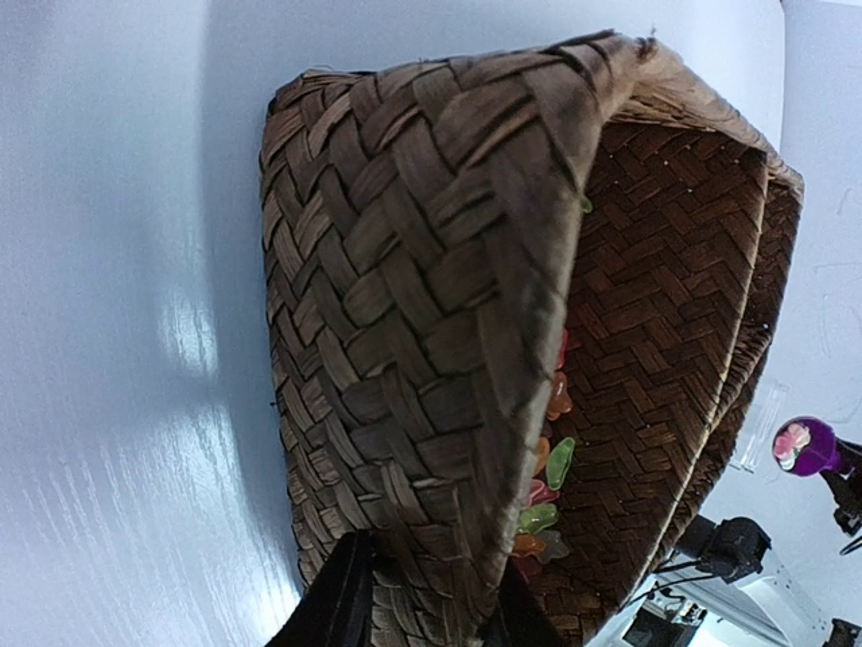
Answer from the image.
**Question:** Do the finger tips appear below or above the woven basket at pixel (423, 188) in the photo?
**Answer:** Below

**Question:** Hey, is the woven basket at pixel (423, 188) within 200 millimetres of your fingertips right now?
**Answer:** Yep

